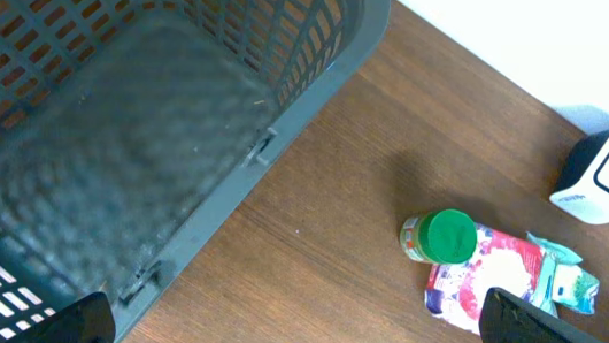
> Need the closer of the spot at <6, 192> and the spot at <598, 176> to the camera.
spot at <6, 192>
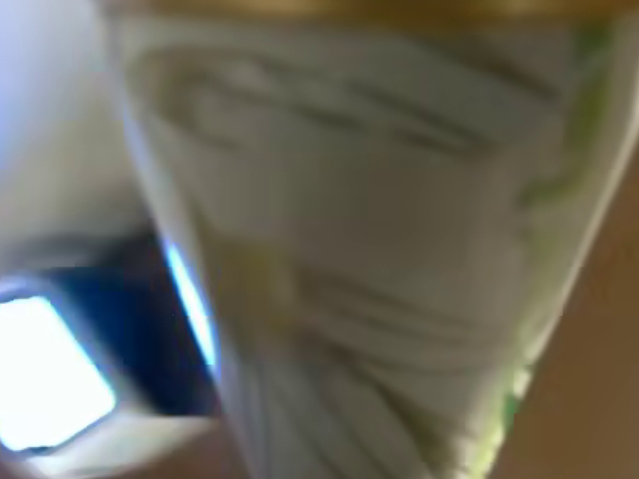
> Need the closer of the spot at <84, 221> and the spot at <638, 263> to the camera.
spot at <638, 263>
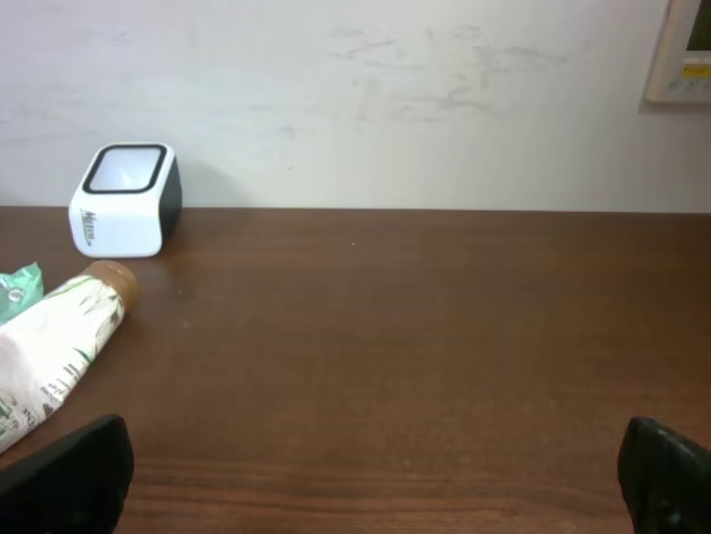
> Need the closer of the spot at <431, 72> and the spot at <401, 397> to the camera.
spot at <401, 397>
